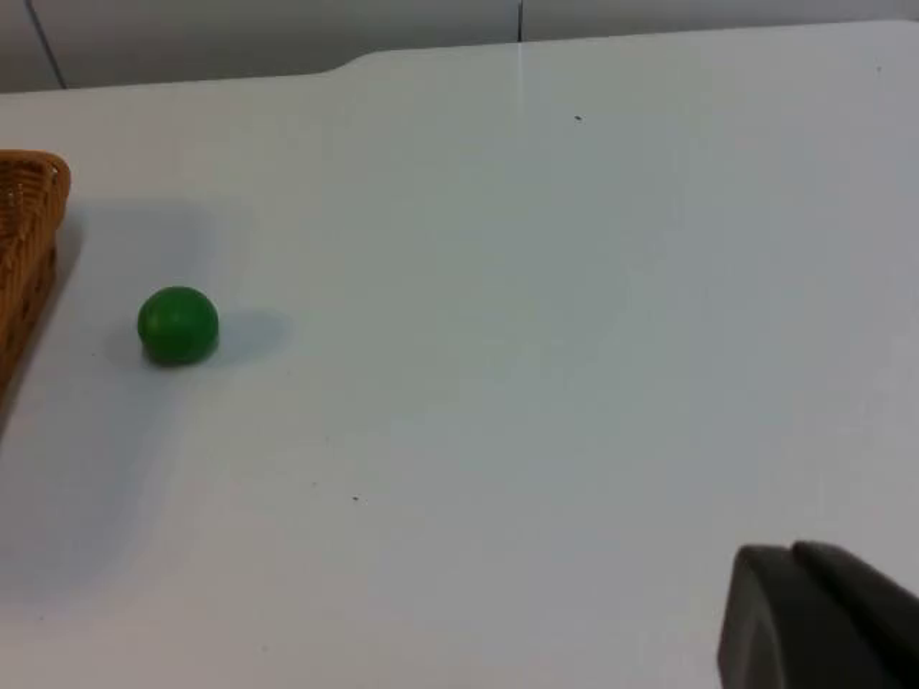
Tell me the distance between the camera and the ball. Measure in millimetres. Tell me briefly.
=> Looks like 494 mm.
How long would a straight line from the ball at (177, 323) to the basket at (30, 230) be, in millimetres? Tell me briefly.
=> Close to 95 mm.
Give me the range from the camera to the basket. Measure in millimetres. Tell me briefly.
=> Maybe 491 mm.
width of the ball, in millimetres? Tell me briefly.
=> Maybe 44 mm.
